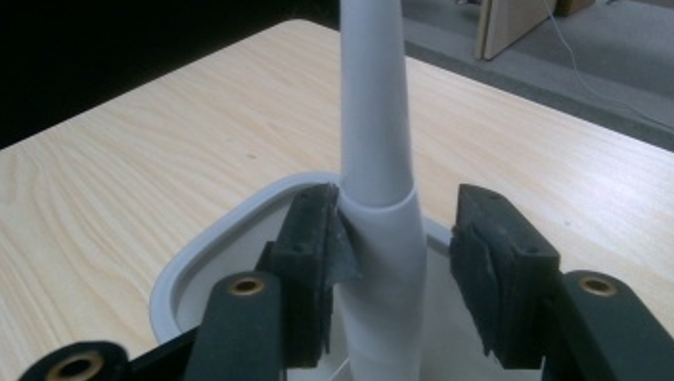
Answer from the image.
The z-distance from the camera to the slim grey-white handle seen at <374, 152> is 8.4cm.
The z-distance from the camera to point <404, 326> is 10.2cm.
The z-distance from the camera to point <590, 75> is 172.1cm.
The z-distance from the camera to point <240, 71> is 43.9cm.
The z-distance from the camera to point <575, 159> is 31.0cm.
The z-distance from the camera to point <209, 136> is 36.1cm.
